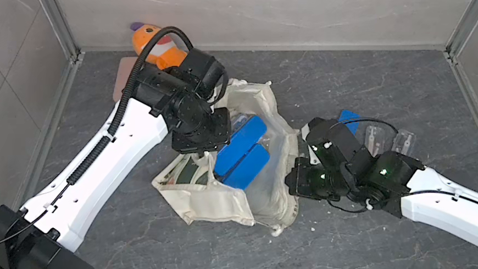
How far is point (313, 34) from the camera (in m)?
1.24
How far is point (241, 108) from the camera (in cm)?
98.5
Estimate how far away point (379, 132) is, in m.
1.03
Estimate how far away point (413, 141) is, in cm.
102.0
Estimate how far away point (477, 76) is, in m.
1.19
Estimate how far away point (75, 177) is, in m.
0.45
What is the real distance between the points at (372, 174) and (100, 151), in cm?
37.2
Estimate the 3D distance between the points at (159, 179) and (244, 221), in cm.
25.5
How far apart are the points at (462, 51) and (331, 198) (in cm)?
80.2
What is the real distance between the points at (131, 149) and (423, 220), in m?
0.40
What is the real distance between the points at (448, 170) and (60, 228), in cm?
89.0
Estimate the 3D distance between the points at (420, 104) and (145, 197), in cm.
76.4
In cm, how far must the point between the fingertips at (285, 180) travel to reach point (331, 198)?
10.7
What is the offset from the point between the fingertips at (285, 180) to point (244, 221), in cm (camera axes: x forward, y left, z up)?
-7.5, 8.3, -5.8
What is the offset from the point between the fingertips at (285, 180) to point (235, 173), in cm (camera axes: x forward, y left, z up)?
10.1, 10.4, -0.9
